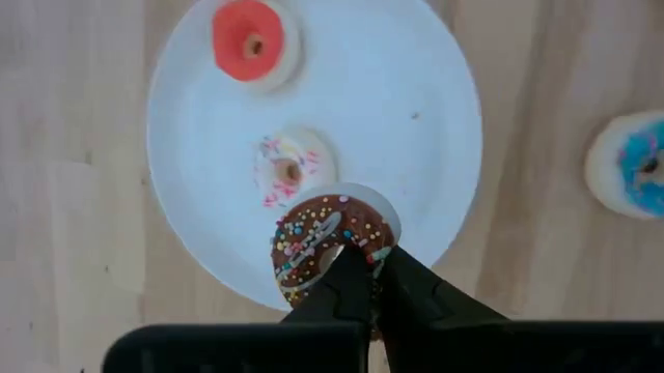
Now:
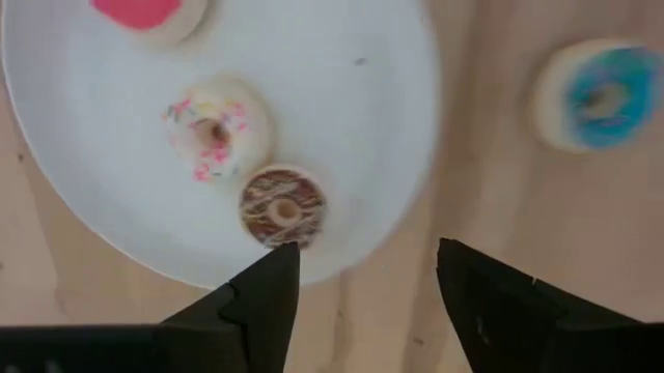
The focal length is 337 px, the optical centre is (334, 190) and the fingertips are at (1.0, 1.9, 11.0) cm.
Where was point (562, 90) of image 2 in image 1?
[614, 155]
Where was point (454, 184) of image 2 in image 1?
[508, 237]
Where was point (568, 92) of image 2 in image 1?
[619, 157]
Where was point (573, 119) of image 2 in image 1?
[626, 182]
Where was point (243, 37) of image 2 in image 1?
[323, 94]
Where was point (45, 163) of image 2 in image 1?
[159, 185]
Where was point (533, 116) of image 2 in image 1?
[588, 178]
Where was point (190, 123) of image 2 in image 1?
[273, 159]
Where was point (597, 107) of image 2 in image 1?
[652, 173]
